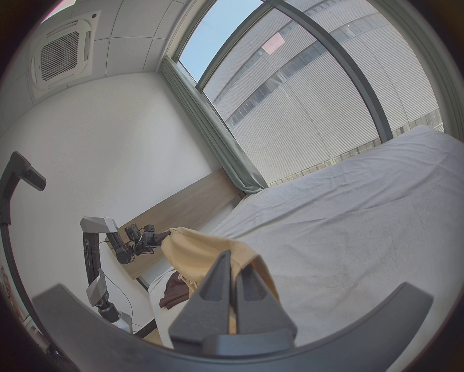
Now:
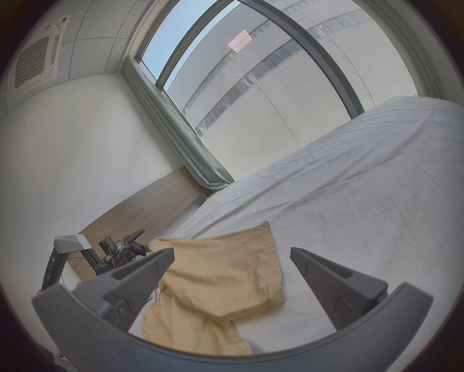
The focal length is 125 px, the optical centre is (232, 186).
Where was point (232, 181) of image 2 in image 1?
[266, 186]
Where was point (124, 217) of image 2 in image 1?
[169, 212]
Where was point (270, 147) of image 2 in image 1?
[304, 159]
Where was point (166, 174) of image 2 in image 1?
[207, 175]
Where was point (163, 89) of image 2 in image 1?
[203, 91]
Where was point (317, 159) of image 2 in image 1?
[348, 183]
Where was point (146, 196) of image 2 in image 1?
[189, 194]
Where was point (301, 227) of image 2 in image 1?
[332, 238]
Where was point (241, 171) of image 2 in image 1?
[275, 177]
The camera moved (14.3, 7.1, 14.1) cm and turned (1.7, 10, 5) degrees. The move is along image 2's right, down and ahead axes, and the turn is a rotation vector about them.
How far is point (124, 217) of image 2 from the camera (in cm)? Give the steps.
In image 1: (169, 212)
Lens distortion: too large to triangulate
Estimated depth ≈ 78.2 cm
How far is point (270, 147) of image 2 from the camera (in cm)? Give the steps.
In image 1: (304, 159)
Lens distortion: too large to triangulate
Estimated depth ≈ 111.9 cm
